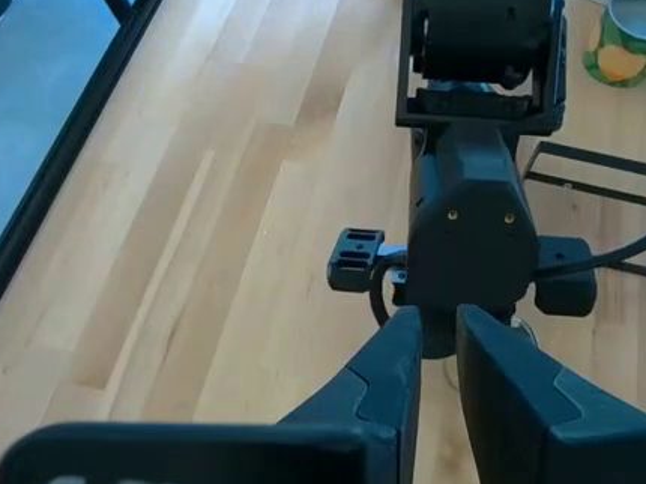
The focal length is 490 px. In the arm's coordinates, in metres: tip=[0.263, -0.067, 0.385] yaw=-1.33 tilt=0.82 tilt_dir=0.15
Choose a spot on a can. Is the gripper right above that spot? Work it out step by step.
Can: at (643, 20)
Where the gripper would land: (366, 449)
Offset right in the picture ≈ 0.223 m
Offset up in the picture ≈ 0.322 m
Picture right, in the arm's axes = (cos(yaw), sin(yaw)) = (cos(-1.33), sin(-1.33)) = (0.238, -0.971)
Picture up, in the arm's axes = (-sin(yaw), cos(yaw)) = (0.971, 0.238)
Move = offset right · picture right + offset up · picture up = 0.223 · (0.238, -0.971) + 0.322 · (0.971, 0.238) = (0.366, -0.140) m
Goal = tip + move = (0.263, -0.067) + (0.366, -0.140) = (0.629, -0.207) m
Distance to move = √(0.366² + (-0.140)²) = 0.392 m
Lined up (within 0.02 m)? 0.392 ≥ 0.02, so no
